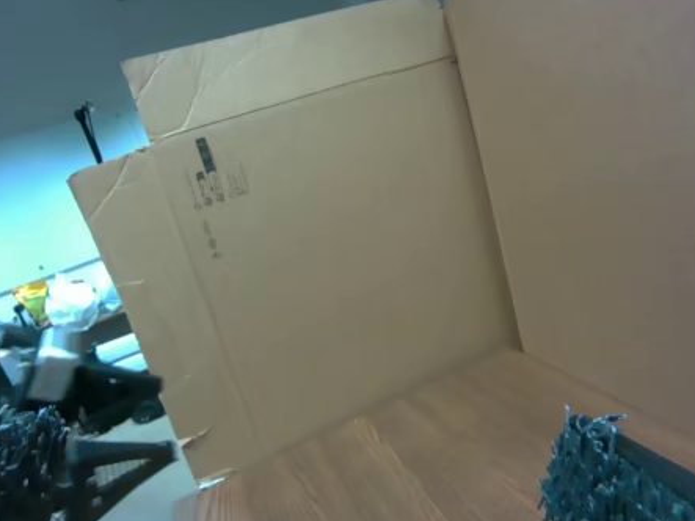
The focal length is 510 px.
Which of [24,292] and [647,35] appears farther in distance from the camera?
[24,292]

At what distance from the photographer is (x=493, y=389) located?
1103 millimetres

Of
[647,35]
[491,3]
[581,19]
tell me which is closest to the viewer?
[647,35]

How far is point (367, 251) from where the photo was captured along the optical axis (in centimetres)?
112.1

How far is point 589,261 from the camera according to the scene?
86.7cm

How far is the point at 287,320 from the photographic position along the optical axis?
1078 millimetres

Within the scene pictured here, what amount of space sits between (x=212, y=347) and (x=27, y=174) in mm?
3868

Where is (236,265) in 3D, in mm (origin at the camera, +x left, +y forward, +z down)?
(230, 1034, 11)

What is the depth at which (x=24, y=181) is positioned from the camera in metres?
3.98

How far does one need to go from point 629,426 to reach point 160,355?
0.85 meters

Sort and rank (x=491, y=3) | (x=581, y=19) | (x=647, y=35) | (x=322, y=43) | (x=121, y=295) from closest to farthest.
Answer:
(x=647, y=35), (x=581, y=19), (x=491, y=3), (x=121, y=295), (x=322, y=43)

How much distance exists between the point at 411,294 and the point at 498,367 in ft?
0.86

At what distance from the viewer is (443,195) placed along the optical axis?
1.16 metres

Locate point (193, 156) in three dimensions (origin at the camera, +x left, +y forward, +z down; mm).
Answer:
(303, 979, -205)

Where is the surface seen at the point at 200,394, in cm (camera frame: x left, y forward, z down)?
(30.6, 103.6, 27.7)

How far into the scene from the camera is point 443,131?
1.15 metres

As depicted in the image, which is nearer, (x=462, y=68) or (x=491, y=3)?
(x=491, y=3)

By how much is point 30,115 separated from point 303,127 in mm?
3886

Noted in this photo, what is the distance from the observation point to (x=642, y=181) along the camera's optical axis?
0.71 meters

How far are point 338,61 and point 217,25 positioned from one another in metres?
3.79

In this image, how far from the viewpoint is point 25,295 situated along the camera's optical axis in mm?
4149

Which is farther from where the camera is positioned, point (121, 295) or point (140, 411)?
point (121, 295)

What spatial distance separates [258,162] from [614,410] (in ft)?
2.61
